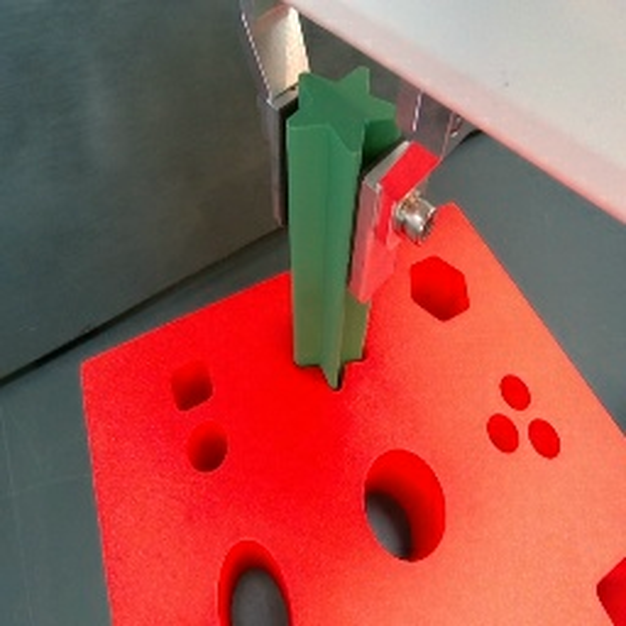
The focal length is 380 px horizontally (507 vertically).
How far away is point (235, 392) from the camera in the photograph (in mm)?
179

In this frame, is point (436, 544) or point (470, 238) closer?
point (436, 544)

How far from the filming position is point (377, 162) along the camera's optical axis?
0.111 metres

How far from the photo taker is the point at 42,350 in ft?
0.756

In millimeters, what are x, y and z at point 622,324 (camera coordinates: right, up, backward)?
(229, -4, -274)

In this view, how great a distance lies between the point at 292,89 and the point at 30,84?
17.9 cm

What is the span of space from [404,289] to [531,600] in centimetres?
11.8

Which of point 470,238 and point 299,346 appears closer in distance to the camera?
point 299,346

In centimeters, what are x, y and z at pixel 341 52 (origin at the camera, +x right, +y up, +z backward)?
(2.6, 14.5, -27.9)

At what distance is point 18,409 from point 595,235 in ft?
1.399

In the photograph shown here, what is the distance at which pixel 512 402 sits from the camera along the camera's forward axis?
0.639 feet

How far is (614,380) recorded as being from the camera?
0.829ft

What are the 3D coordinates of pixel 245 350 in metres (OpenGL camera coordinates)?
(-0.030, -0.013, -0.189)

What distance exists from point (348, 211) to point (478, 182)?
0.264 metres

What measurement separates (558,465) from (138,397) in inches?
7.60

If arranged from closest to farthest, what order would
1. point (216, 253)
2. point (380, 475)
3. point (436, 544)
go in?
point (436, 544), point (380, 475), point (216, 253)

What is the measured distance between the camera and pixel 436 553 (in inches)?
6.00

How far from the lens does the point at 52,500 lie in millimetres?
201

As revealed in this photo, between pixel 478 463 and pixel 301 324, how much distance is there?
0.302ft

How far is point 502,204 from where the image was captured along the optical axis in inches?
12.72

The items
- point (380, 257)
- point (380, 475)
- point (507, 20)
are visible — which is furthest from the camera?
point (380, 475)

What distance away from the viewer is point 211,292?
0.265 metres

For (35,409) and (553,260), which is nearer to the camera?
(35,409)
